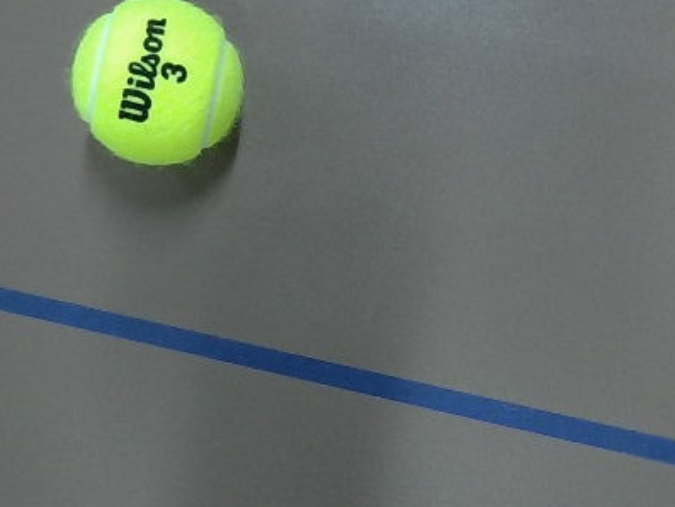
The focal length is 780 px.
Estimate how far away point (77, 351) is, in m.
0.352
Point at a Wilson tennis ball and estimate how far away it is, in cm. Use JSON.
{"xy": [157, 72], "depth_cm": 29.7}
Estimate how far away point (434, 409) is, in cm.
33.9
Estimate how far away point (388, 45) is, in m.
0.357
